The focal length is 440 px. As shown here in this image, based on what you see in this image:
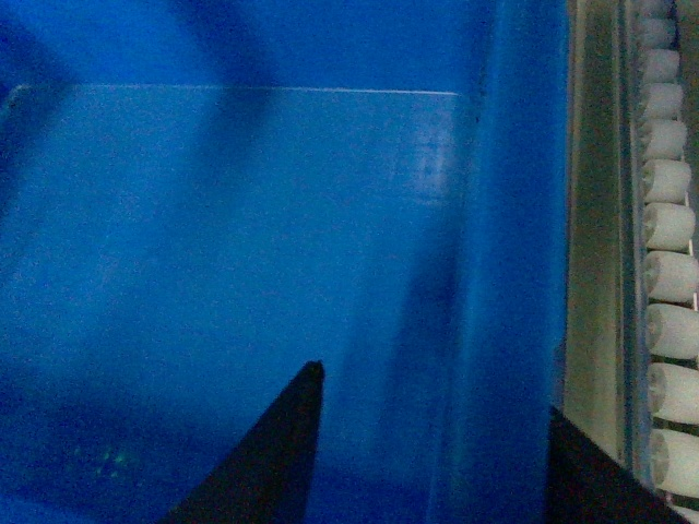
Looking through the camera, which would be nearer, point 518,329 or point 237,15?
point 518,329

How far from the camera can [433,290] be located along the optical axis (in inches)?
9.37

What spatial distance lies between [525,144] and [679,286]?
22.2cm

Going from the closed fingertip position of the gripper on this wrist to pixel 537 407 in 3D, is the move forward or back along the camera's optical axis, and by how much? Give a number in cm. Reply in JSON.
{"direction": "back", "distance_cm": 3.3}

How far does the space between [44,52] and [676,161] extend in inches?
17.16

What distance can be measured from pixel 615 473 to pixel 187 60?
321mm

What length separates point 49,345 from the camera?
10.39 inches

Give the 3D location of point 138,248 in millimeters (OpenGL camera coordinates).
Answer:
(-141, 14, -282)

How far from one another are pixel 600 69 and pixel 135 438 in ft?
1.36

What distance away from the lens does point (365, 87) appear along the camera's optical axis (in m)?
0.29

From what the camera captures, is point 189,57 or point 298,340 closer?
point 298,340

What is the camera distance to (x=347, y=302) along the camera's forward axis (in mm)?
240

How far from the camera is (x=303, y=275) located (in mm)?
249

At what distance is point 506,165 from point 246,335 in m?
0.19

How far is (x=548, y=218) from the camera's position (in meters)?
0.08

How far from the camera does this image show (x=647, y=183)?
272mm

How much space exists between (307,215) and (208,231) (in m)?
0.07

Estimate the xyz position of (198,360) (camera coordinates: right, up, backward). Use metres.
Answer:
(-0.086, -0.050, -0.238)

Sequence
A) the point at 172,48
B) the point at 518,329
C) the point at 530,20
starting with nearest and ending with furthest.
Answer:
the point at 518,329, the point at 530,20, the point at 172,48

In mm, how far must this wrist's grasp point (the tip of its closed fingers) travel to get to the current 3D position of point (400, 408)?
124

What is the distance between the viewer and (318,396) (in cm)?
8.9

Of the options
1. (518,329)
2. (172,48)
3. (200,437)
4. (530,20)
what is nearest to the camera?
(518,329)

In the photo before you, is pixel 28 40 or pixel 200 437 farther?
pixel 28 40

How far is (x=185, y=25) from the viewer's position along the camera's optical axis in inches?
10.62

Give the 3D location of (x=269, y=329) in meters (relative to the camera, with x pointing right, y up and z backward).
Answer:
(-0.048, -0.032, -0.241)

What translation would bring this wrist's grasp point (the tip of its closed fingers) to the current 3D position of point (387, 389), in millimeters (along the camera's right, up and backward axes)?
(7, -38, -121)

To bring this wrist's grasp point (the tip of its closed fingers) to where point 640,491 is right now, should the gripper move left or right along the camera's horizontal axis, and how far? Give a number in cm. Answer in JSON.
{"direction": "right", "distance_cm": 3.3}
